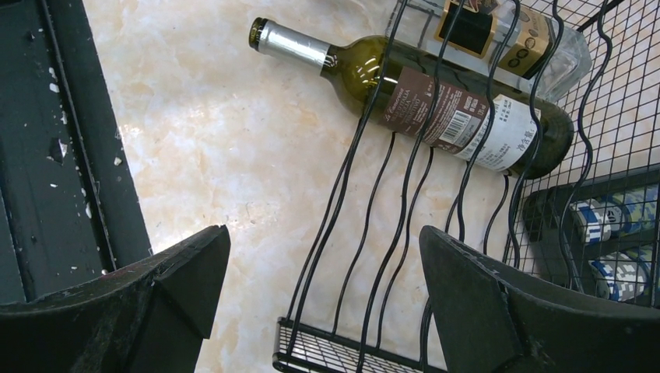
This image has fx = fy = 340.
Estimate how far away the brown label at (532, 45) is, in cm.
31.8
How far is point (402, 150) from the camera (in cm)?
34.9
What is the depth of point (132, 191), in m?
0.31
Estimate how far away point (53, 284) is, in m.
0.29
